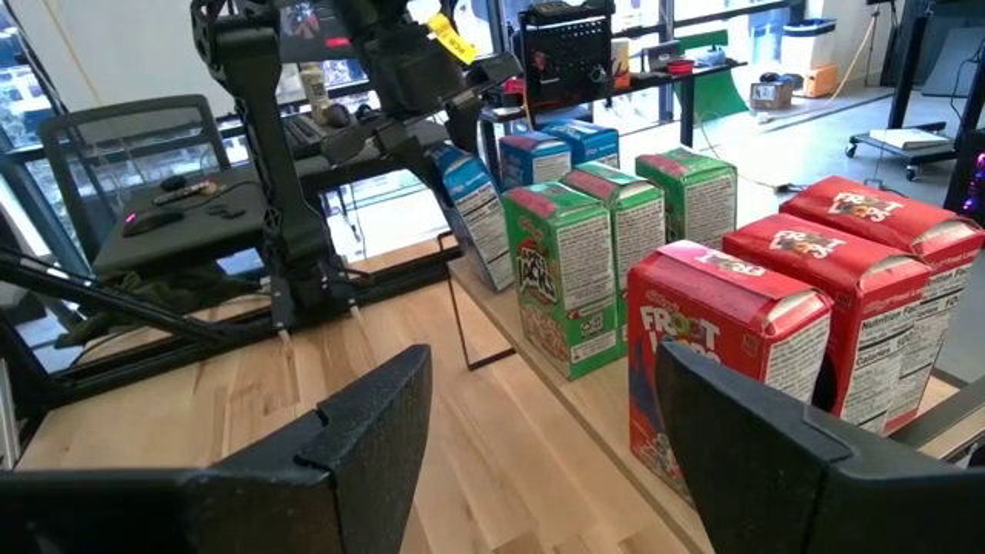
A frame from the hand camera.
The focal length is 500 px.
the red box located at x=867, y=213 left-right relation to gripper	right
fingertips to the green box located at x=559, y=228 (inches)	7.8
the blue box located at x=534, y=153 offset from fingertips along pointing direction (inches)	13.7
